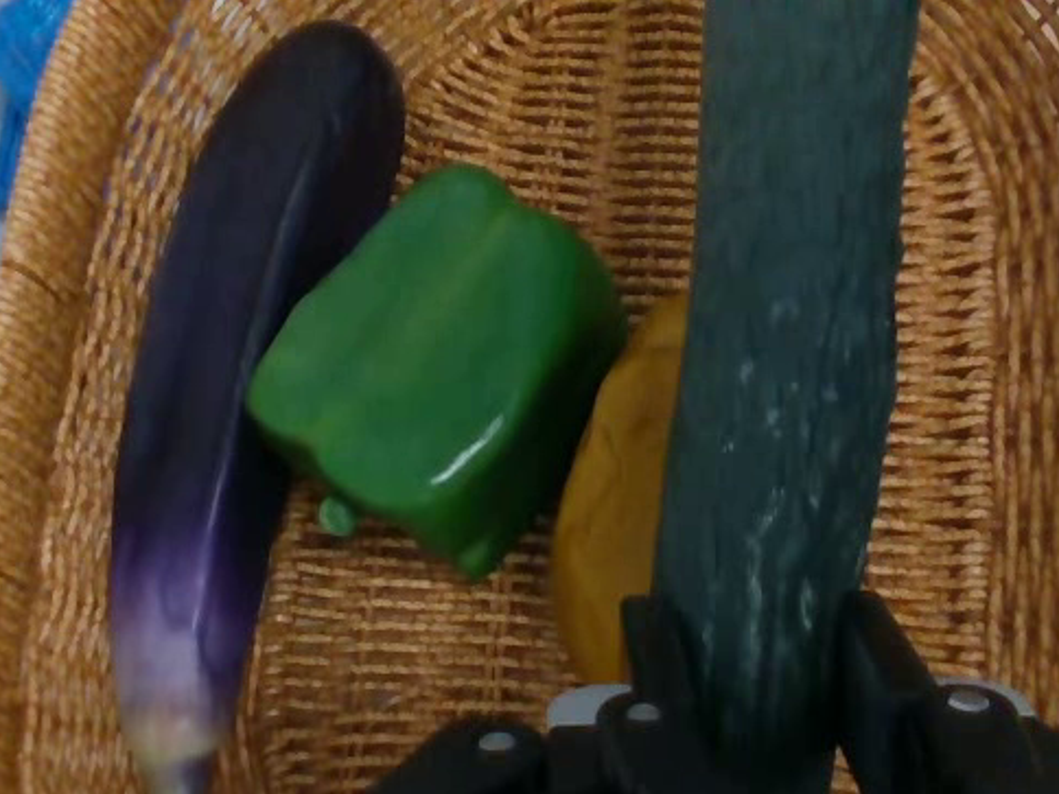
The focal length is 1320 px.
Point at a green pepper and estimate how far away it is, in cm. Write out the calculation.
Position in the image: (432, 379)
Edges: (322, 518), (576, 234)
Size in pixels = √((576 - 322)² + (518 - 234)²) = 381 px
True size ≈ 8.1 cm
Distance from the camera = focal length · true size / size in pixels = 1320 · 8.1 / 381 = 28.1 cm
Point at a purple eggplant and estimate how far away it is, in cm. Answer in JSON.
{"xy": [294, 171], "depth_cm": 30.8}
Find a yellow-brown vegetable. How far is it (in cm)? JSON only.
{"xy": [607, 528], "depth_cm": 26.1}
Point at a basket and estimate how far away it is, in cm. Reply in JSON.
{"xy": [1057, 550], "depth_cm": 29.1}
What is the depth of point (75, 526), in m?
0.300
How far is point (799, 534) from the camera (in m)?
0.184
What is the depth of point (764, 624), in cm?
18.4
